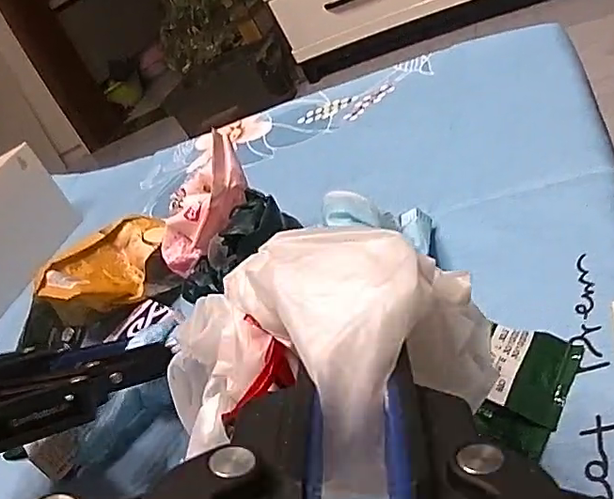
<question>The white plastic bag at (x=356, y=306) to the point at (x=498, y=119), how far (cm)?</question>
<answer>31.4</answer>
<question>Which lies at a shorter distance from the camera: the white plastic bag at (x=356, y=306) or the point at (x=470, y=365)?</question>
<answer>white plastic bag at (x=356, y=306)</answer>
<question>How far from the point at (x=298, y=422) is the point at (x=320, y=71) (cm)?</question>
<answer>202.4</answer>
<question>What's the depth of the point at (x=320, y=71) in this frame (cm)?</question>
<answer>200.8</answer>
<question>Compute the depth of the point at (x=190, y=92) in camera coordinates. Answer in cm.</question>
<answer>191.8</answer>
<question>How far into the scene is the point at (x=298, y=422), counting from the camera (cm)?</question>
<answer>9.7</answer>
